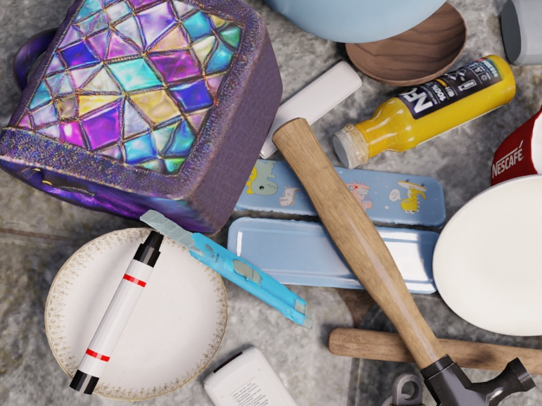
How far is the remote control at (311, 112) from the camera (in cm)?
64.2
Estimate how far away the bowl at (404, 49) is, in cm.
64.7
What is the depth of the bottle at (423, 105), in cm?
63.6
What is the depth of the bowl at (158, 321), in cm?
56.0
